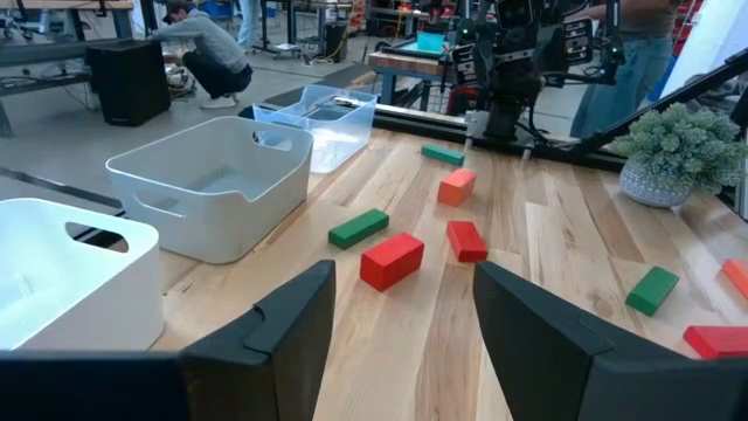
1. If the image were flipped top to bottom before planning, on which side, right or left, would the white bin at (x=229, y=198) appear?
Left
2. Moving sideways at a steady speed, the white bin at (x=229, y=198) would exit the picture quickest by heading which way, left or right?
Left
